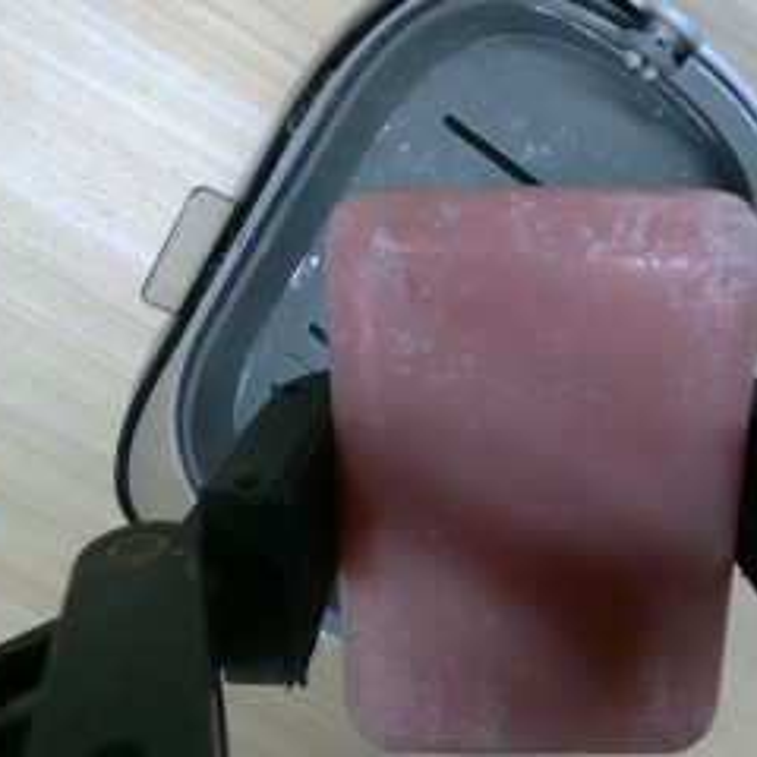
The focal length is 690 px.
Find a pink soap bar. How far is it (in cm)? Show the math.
Position in the image: (544, 310)
Opposite edges: (342, 469), (739, 469)
Size in the image = 739 − 342 = 397 px
True size ≈ 4.6 cm
Distance from the camera = focal length × true size ÷ size in the image = 690 × 4.6 ÷ 397 = 8.0 cm
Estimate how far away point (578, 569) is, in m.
0.081
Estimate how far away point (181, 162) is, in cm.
16.4
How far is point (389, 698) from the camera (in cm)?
8.6
